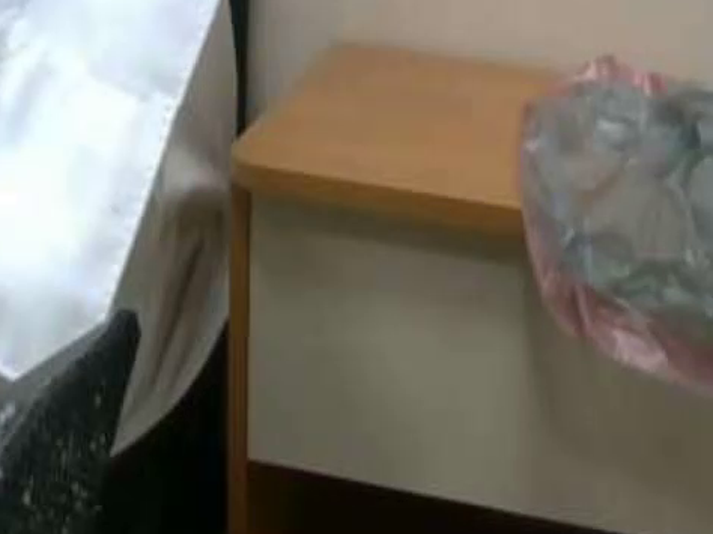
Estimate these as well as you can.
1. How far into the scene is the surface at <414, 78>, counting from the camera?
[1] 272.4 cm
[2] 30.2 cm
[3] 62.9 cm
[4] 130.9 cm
[3]
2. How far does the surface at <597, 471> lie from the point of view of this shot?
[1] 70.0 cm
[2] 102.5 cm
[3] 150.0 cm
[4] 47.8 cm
[4]
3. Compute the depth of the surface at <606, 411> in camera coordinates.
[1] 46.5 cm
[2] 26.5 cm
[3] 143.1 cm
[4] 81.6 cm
[1]
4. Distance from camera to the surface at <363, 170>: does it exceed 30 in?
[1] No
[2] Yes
[1]
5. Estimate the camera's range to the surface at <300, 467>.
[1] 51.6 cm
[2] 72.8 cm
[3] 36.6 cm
[1]
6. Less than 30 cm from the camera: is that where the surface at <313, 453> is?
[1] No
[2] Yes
[1]
